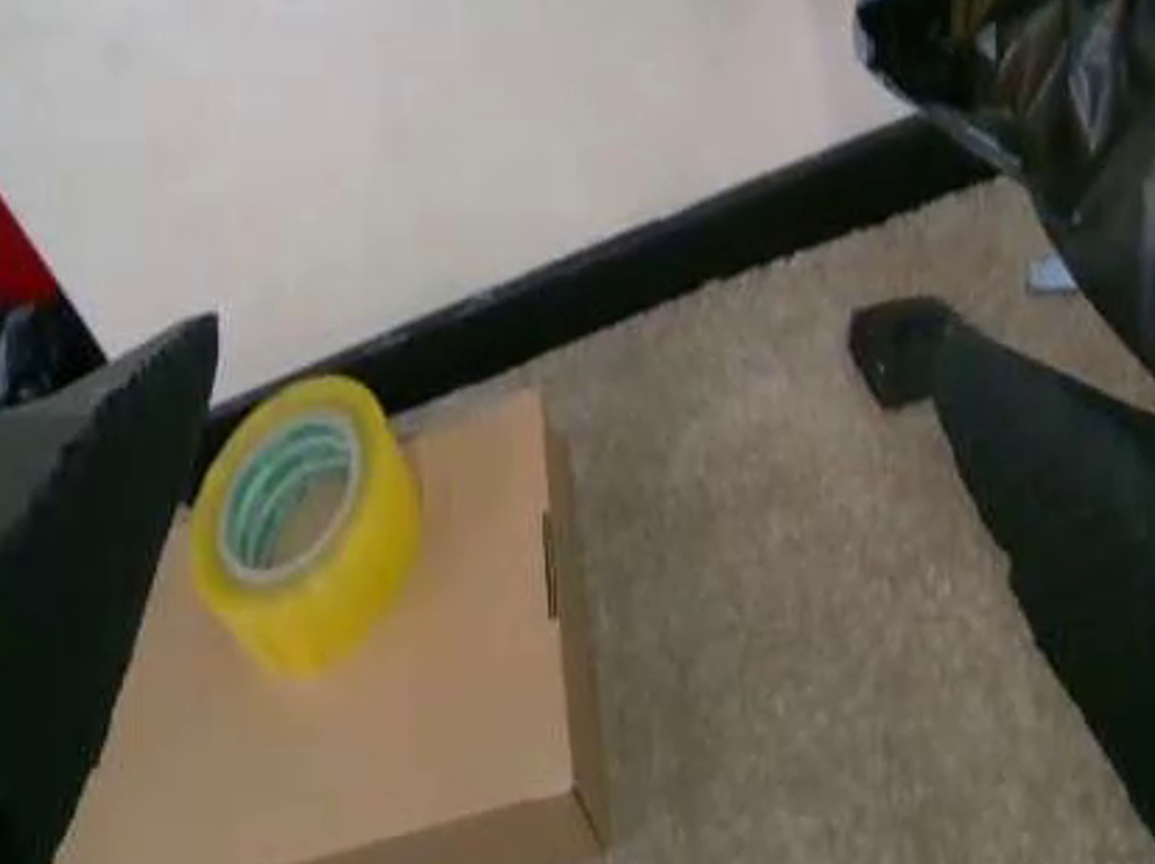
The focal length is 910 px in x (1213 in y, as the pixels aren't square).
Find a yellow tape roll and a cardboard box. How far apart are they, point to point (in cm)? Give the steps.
Yellow tape roll: at (295, 569), depth ~ 45.6 cm
Cardboard box: at (258, 806), depth ~ 44.5 cm
Gap in the image plane ~ 8.8 cm
Depth gap = 45.6 - 44.5 = 1.1 cm
Total distance = sqrt(gap in the image plane**2 + depth gap**2) = sqrt(8.8**2 + 1.1**2) = 8.9 cm
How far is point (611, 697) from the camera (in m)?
0.47
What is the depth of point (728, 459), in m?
0.52
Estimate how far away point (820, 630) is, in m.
0.46
